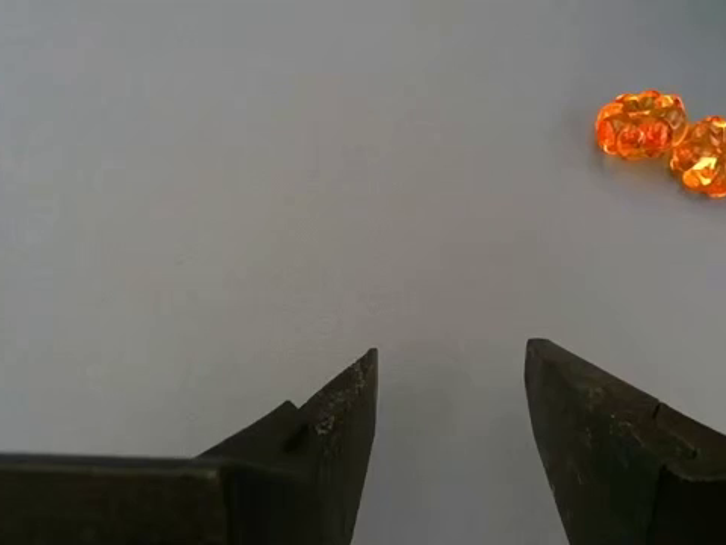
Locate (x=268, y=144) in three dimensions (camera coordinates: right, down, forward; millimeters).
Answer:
(-30, -41, 158)

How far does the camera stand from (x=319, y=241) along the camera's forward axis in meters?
0.147

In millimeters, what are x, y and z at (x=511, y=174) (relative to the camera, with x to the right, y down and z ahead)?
(47, -31, 152)

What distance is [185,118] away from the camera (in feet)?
0.532

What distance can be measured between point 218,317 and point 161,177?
0.049 meters

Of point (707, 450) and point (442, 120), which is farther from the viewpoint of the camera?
point (442, 120)

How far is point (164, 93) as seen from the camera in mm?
166

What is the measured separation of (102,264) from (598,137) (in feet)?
0.514

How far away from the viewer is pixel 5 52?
0.173 meters

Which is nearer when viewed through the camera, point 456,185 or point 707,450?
point 707,450

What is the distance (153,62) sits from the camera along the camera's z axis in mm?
170

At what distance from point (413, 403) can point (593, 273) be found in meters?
0.066

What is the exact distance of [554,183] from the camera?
15.1 cm

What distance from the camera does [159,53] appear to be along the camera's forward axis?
0.562ft

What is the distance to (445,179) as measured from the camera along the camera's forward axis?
15.2 cm

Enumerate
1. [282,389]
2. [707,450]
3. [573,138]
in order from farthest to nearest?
[573,138] > [282,389] > [707,450]

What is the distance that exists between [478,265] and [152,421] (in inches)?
3.89

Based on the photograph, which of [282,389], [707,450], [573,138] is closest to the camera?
[707,450]

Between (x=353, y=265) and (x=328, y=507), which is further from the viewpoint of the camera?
(x=353, y=265)

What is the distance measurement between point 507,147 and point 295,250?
0.246 feet

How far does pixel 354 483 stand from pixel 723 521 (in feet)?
0.171

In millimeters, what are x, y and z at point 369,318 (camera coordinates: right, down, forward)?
(2, 13, 138)

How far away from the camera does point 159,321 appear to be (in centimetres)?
14.0
